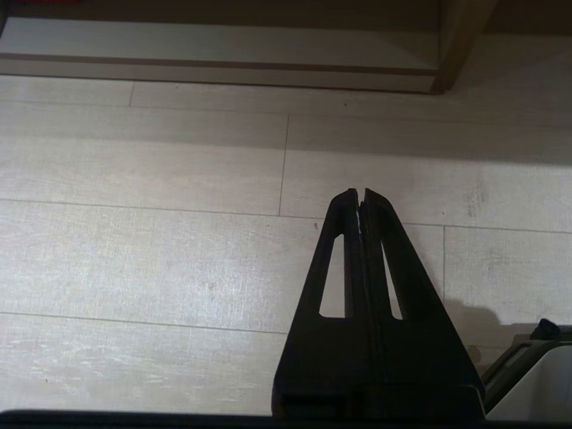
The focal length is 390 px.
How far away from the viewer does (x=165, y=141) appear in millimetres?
741

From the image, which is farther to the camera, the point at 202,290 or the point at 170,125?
the point at 170,125

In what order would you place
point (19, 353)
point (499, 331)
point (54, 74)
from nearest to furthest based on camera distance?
1. point (499, 331)
2. point (19, 353)
3. point (54, 74)

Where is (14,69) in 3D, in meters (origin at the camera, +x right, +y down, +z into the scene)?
(-0.506, -0.272, 0.784)

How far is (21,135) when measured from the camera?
78.0cm

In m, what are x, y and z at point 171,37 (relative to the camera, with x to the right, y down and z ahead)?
(-0.198, -0.311, 0.704)

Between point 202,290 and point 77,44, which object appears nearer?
point 202,290

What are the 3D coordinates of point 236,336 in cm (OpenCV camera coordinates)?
(-7.8, 20.0, 64.4)

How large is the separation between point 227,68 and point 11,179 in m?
0.45

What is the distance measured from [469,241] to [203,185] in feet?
1.56

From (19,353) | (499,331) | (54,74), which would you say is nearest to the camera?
(499,331)

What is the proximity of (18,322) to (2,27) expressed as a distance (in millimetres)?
520

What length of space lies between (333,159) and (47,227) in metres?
0.52

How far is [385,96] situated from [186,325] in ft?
1.76

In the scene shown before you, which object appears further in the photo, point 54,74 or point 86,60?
point 54,74

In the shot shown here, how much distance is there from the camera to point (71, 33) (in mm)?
730

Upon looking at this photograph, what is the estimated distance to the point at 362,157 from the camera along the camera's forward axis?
0.69m

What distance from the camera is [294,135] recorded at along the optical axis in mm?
714

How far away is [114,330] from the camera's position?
0.67 m

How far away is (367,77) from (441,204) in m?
0.26

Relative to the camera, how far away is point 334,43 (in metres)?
0.66

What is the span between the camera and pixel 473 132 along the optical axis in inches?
26.45

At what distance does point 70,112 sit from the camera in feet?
2.55
